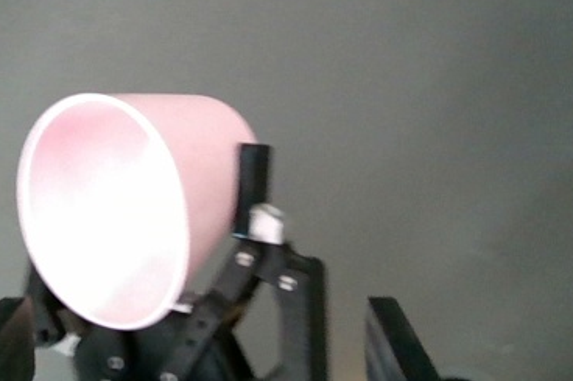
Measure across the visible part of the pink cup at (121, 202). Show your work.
Physical size ≈ 8.8 cm
Edge pixels: (18, 174), (227, 231)
Size in pixels = √((227 − 18)² + (231 − 174)²) = 217 px
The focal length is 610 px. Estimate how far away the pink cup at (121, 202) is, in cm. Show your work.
Depth = focal length × physical size ÷ size in pixels = 610 × 8.8 ÷ 217 = 24.7 cm
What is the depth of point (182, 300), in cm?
24.4
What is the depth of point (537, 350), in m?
0.746
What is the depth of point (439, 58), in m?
0.624
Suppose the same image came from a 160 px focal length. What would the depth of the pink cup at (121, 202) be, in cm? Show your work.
Depth = focal length × physical size ÷ size in pixels = 160 × 8.8 ÷ 217 = 6.5 cm
